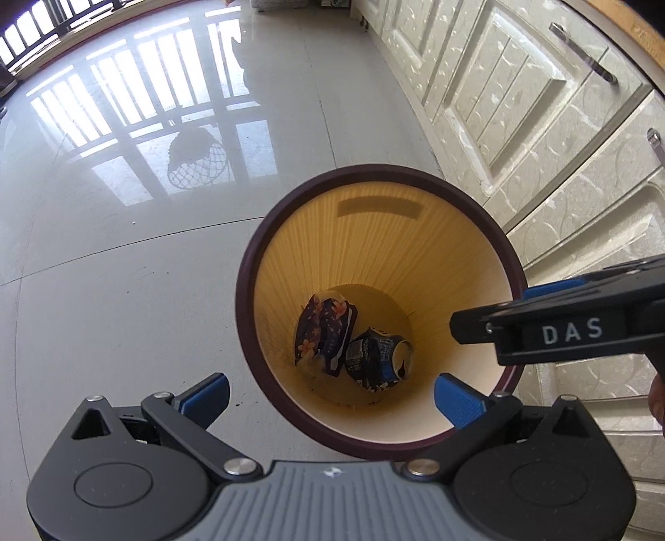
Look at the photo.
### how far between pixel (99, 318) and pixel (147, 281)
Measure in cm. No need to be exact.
Approximately 13 centimeters

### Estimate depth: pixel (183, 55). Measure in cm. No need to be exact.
Approximately 69 centimeters

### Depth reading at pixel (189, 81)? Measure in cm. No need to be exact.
Approximately 64 centimeters

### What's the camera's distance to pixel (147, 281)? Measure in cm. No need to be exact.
Approximately 49 centimeters

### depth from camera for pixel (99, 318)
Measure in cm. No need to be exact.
Approximately 46 centimeters

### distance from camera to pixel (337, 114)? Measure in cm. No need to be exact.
Approximately 62 centimeters

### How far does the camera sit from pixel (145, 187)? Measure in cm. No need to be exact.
Approximately 54 centimeters

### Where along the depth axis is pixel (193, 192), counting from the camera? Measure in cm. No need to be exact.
Approximately 54 centimeters

